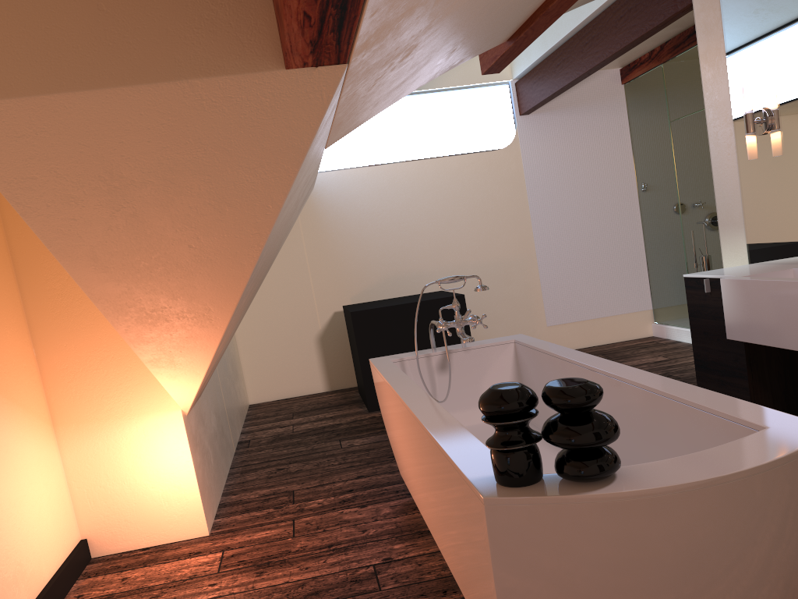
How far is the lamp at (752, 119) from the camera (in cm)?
316.6
